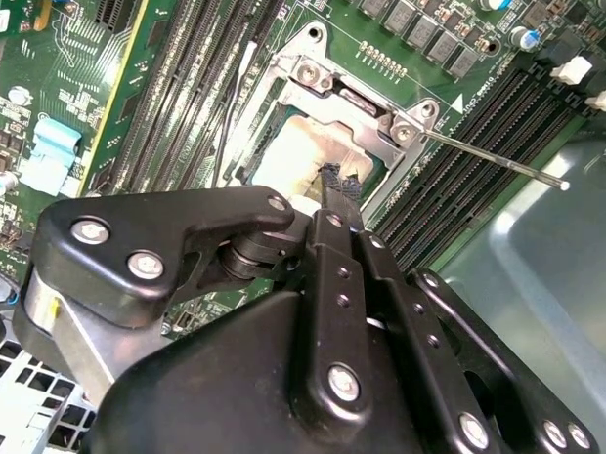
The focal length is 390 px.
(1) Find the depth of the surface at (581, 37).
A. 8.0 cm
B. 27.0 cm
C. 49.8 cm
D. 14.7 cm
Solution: D. 14.7 cm
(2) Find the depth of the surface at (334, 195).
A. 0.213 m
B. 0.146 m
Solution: B. 0.146 m
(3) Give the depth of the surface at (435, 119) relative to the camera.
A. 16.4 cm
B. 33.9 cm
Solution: A. 16.4 cm
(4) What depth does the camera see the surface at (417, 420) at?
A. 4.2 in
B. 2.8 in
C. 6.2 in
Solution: B. 2.8 in
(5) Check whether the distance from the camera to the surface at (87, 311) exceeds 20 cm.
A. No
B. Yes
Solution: A. No
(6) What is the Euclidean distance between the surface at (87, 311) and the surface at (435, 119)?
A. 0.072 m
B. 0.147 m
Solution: B. 0.147 m
